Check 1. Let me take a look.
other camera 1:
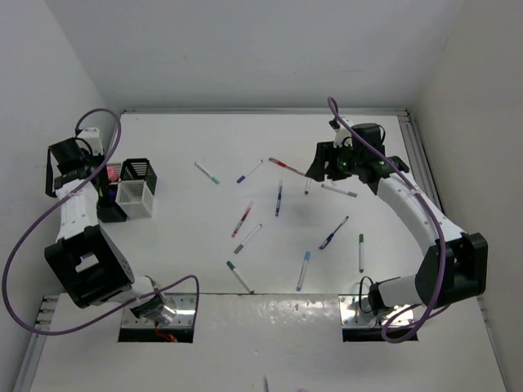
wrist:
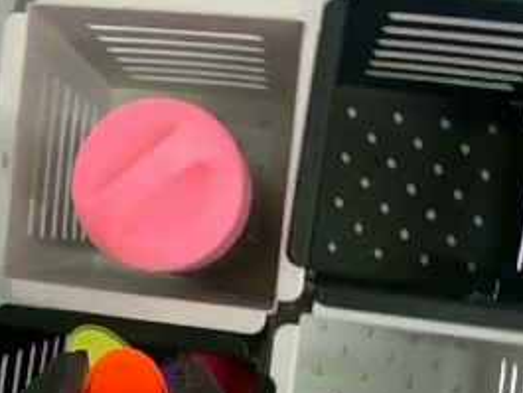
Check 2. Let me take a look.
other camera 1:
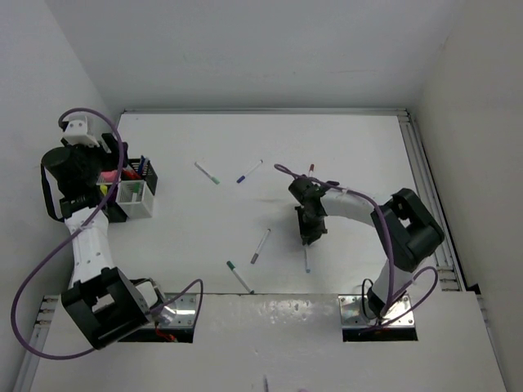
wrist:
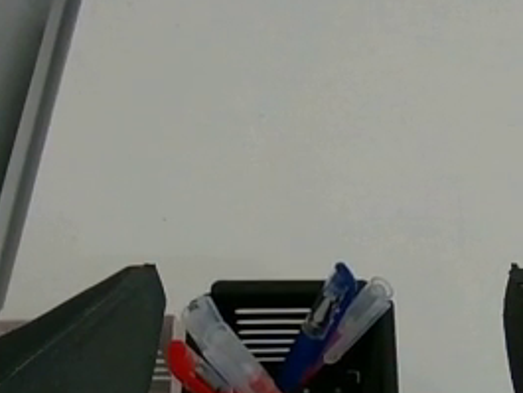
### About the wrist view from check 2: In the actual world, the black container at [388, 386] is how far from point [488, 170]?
Looks like 21.8 cm.

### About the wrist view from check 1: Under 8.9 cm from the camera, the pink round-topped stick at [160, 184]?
no

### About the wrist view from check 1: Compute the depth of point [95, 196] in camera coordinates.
Close to 17.8 cm.

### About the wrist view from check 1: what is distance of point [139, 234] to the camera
Approximately 17.9 cm.

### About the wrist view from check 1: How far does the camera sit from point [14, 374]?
I'd say 21.9 cm.

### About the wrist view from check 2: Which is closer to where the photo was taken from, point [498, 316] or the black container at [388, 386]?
The nearer one is the black container at [388, 386].

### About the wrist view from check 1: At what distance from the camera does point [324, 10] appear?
Roughly 20.2 cm.

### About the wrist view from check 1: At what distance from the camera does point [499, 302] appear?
About 20.1 cm.

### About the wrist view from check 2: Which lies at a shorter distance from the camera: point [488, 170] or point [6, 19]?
Point [488, 170].

